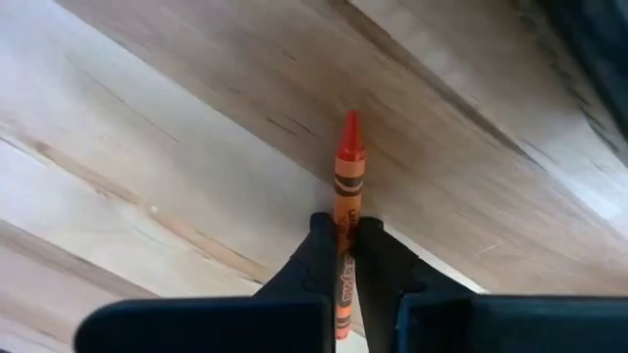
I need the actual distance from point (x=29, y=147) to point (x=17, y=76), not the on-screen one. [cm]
2.1 cm

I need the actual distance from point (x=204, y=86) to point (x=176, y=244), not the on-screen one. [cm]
5.7 cm

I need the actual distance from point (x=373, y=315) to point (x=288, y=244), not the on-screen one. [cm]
3.8 cm

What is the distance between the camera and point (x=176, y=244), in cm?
10.7 cm

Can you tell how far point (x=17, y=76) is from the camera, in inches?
3.2 in

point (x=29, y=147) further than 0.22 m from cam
no

